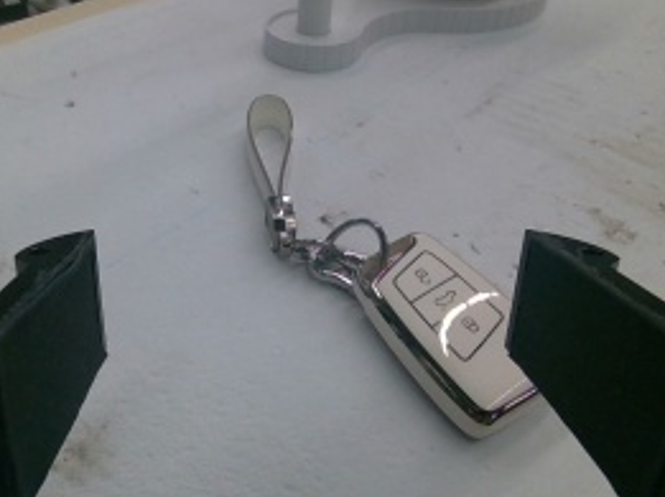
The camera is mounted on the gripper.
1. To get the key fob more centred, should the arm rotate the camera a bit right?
yes
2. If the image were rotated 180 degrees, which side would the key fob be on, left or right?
left
